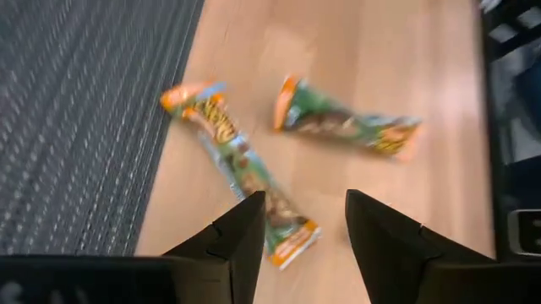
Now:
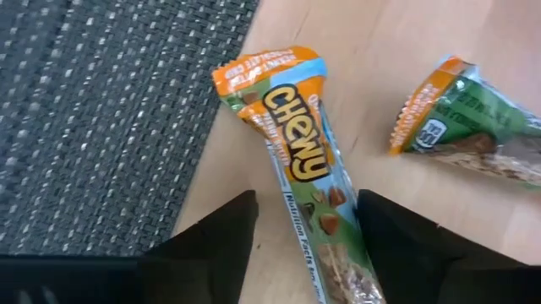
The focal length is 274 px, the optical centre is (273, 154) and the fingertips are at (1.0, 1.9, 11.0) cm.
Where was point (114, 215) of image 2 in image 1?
[111, 183]
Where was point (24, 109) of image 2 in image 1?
[42, 125]
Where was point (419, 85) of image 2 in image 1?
[280, 91]
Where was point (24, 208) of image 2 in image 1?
[46, 186]
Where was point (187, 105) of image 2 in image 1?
[152, 115]
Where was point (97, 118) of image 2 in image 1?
[94, 127]
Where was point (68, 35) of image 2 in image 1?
[70, 80]
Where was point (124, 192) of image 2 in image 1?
[117, 169]
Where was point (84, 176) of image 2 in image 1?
[88, 162]
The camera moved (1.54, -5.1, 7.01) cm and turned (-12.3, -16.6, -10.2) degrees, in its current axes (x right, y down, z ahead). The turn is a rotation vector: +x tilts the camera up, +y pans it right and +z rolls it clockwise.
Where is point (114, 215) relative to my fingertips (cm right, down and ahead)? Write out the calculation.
In image 1: (111, 183)
Lens distortion: small
With the camera's turn undone = (111, 183) rotated by (12.3, 16.6, 10.2) degrees = (206, 104)
Shift in y = 104 - 215 = -111 px
Pixels from centre = 104 - 154 = -50 px
Depth = (focal length * move down - pixels from centre * move ahead) / shift = (274 * (-5.1) - (-50) * 7.01) / (-111) = (-1397.4 - (-350.5)) / (-111) = -1046.9 / (-111) = 9.4 cm
Right of the camera = (x - centre x) * depth / focal length = (114 - 273) * 9.4 / 274 = -5.5 cm
Down from the camera = (y - centre y) * depth / focal length = (215 - 154) * 9.4 / 274 = 2.1 cm
From the fingertips = (right, down, depth) - fingertips = (-5.5, 2.1, 9.4) - (1.0, 1.9, 11.0) = (-6.5, 0.2, -1.6) cm
Between the fingers? no
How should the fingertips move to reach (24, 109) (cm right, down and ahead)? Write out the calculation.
In image 1: (42, 125)
Lens distortion: small
With the camera's turn undone = (42, 125) rotated by (12.3, 16.6, 10.2) degrees = (157, 43)
Shift in x = 157 - 24 = 133 px
Pixels from centre = 157 - 273 = -116 px
Depth = (focal length * move right - pixels from centre * move ahead) / shift = (274 * 1.54 - (-116) * 7.01) / 133 = (421.96 - (-813.16)) / 133 = 1235.12 / 133 = 9.3 cm
Right of the camera = (x - centre x) * depth / focal length = (24 - 273) * 9.3 / 274 = -8.5 cm
Down from the camera = (y - centre y) * depth / focal length = (109 - 154) * 9.3 / 274 = -1.5 cm
From the fingertips = (right, down, depth) - fingertips = (-8.5, -1.5, 9.3) - (1.0, 1.9, 11.0) = (-9.5, -3.4, -1.7) cm
Between the fingers? no
